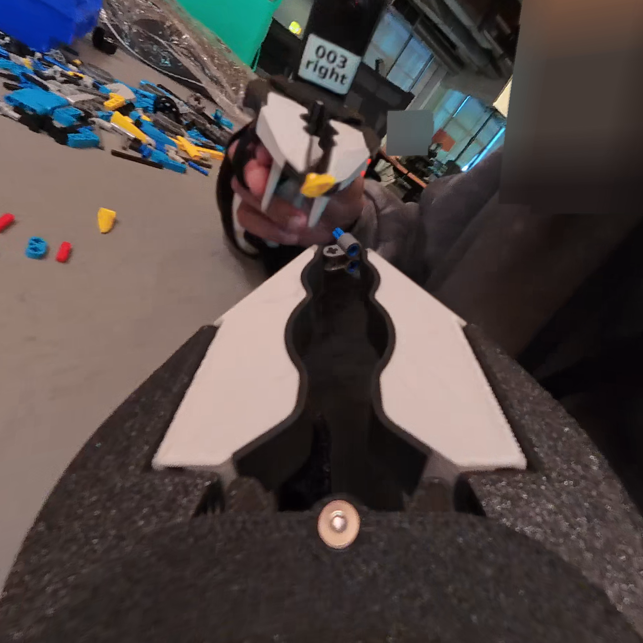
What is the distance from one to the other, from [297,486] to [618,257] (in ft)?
0.722

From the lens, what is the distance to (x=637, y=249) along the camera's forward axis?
0.645 ft

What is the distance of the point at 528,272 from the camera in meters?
0.244

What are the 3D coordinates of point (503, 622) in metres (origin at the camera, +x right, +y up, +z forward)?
(0.021, -0.035, 0.045)

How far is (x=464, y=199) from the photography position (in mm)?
336

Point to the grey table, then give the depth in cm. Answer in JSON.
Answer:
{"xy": [49, 346], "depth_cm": 17.4}

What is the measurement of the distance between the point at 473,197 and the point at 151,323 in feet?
0.954

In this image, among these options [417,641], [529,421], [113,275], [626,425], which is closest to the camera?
[417,641]

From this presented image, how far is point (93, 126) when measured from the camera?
0.344 m

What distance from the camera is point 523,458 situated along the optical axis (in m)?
0.065

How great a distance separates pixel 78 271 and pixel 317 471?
17.2 centimetres

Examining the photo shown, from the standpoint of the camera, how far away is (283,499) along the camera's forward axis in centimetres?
18.3

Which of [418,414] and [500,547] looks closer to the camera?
[500,547]

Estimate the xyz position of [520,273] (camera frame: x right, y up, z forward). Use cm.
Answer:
(14.1, 3.5, 24.8)

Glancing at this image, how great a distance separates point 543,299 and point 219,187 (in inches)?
10.23

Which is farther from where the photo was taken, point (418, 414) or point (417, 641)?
point (418, 414)

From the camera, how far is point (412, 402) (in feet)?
0.246

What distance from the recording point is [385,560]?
51 millimetres
